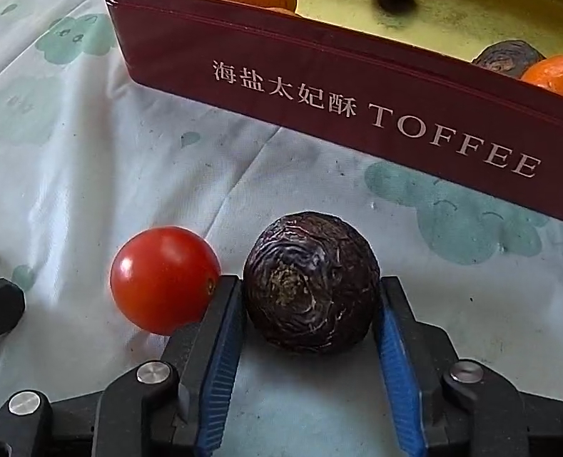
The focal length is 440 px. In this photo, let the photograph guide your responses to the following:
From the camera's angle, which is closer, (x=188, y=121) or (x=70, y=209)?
(x=70, y=209)

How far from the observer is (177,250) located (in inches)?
4.54

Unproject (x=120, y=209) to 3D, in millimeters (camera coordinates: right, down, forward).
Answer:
(-58, -6, 151)

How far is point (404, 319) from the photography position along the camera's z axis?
9.8 cm

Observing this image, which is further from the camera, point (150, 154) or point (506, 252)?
point (150, 154)

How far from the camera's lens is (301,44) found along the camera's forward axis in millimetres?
130

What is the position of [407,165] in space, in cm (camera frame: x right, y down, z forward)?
(4.6, -2.3, 15.5)

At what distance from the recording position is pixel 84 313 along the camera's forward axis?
130mm

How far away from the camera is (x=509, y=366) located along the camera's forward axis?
11.6 centimetres

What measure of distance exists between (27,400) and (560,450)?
0.101 metres

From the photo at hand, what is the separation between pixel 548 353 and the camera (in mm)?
116

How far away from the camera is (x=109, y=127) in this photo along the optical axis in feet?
0.566

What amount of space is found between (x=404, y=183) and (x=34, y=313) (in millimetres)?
137

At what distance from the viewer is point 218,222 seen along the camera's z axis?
147mm

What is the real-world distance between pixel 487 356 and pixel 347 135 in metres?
0.091

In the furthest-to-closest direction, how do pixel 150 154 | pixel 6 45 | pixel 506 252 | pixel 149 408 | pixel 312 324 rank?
pixel 6 45 → pixel 150 154 → pixel 506 252 → pixel 312 324 → pixel 149 408

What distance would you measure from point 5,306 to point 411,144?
0.485 ft

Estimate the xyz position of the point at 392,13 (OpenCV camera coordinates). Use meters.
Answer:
(0.058, -0.114, 0.208)

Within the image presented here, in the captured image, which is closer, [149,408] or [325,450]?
[149,408]

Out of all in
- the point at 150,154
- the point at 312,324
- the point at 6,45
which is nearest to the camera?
the point at 312,324

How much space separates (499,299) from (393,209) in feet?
0.155

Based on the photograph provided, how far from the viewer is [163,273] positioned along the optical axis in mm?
111

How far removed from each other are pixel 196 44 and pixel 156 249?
0.081 meters
